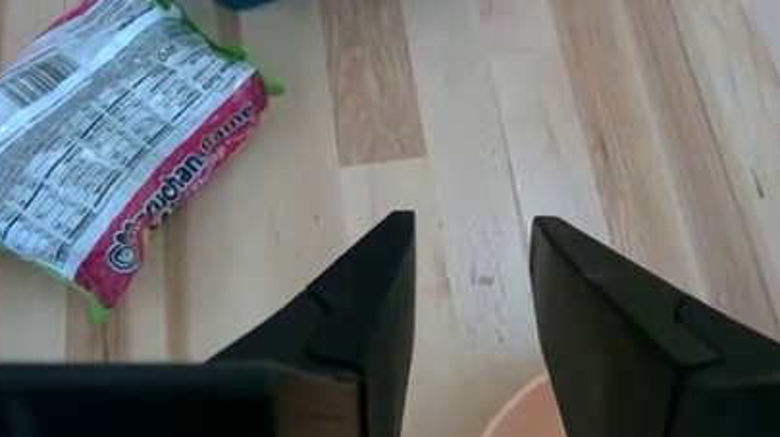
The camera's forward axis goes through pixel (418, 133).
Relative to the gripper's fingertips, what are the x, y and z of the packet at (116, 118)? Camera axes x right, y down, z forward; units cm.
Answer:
[-14.0, -2.5, 15.8]
